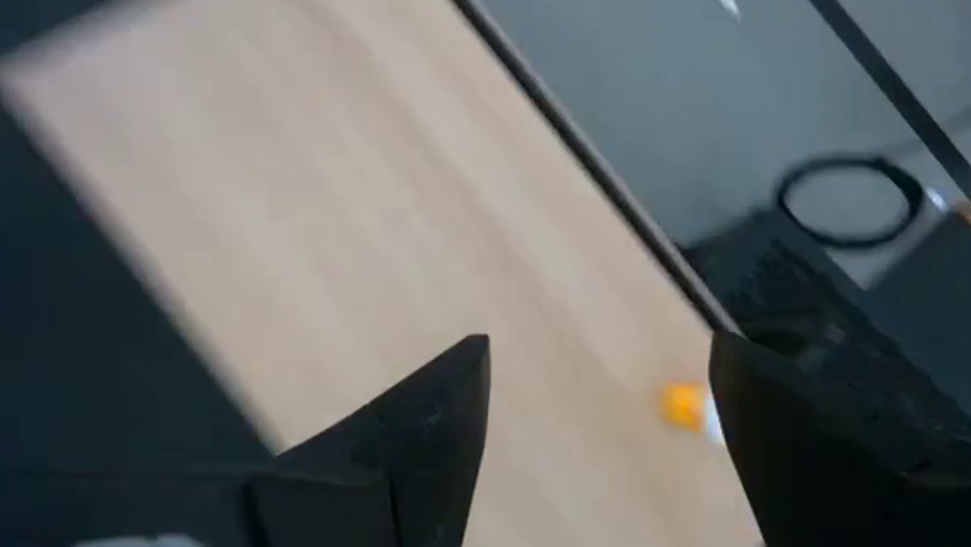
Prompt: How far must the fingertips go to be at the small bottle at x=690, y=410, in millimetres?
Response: roughly 184 millimetres

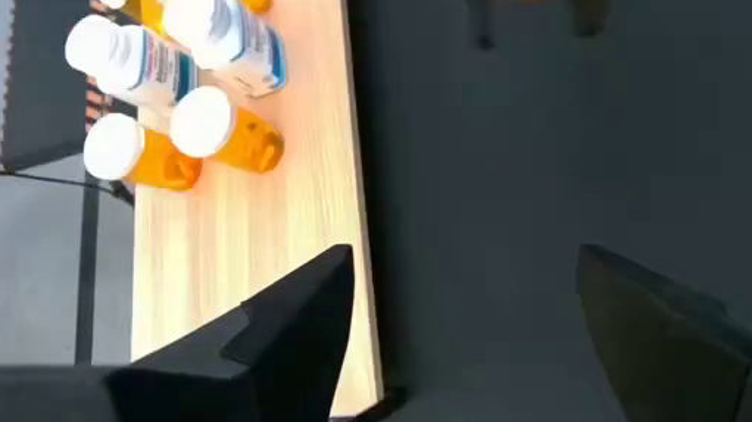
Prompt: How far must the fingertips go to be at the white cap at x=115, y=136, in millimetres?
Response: roughly 300 millimetres

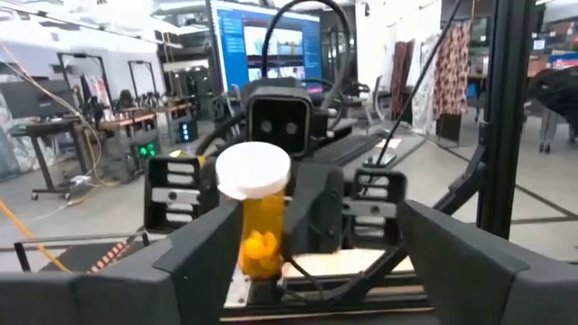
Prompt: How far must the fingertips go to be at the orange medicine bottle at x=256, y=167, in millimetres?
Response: roughly 33 millimetres

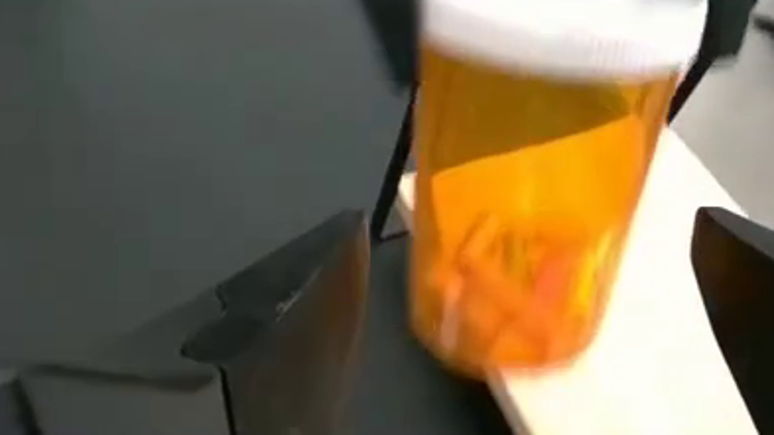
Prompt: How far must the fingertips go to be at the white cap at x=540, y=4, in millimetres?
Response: roughly 41 millimetres

